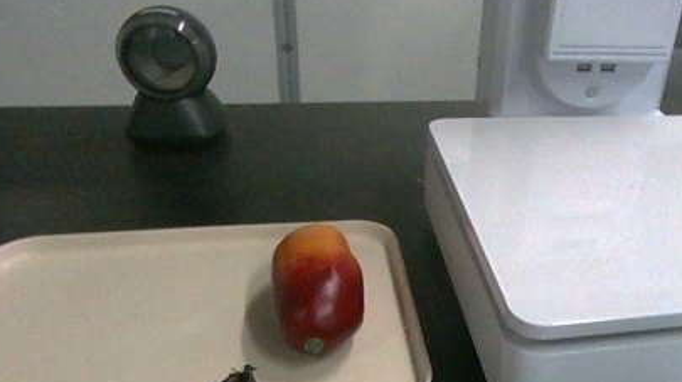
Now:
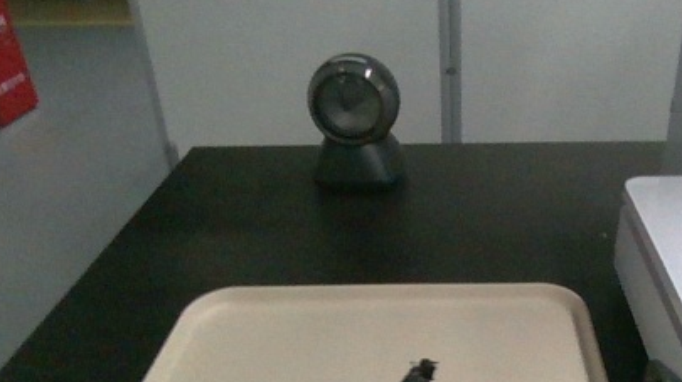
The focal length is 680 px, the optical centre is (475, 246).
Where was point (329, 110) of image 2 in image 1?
[139, 63]
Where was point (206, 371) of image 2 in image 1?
[7, 315]
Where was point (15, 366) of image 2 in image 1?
out of view
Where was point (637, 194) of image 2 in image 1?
[438, 131]
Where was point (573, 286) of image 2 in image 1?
[386, 222]
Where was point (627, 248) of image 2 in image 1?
[431, 182]
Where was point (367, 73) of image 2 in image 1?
[180, 26]
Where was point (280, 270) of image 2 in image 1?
[90, 220]
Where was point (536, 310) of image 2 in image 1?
[351, 244]
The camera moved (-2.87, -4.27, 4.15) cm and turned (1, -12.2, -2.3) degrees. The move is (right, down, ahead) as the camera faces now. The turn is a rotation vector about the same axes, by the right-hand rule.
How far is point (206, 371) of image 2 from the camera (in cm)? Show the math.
In image 1: (7, 315)
Lens distortion: small
Without the rotation = (7, 315) rotated by (-1, 12.2, 2.3) degrees = (193, 305)
Parallax in y = 305 - 371 = -66 px
Pixels from centre = 305 - 246 = 59 px
Depth = (focal length * move down - pixels from centre * move ahead) / parallax = (680 * (-4.27) - 59 * 4.15) / (-66) = (-2903.6 - 244.85) / (-66) = -3148.45 / (-66) = 47.7 cm
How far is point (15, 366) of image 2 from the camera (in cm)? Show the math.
In image 1: out of view, so can't triangulate
Estimated depth ≈ 47.5 cm
